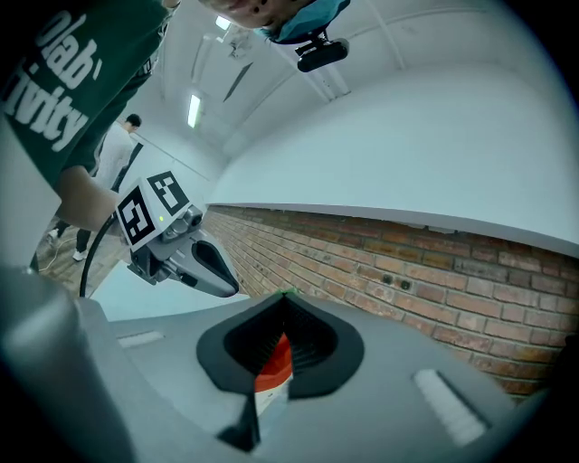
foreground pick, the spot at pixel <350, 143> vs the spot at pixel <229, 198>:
The spot at pixel <350, 143>
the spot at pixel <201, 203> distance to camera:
141.3 inches
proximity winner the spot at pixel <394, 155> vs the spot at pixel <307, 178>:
The spot at pixel <394, 155>
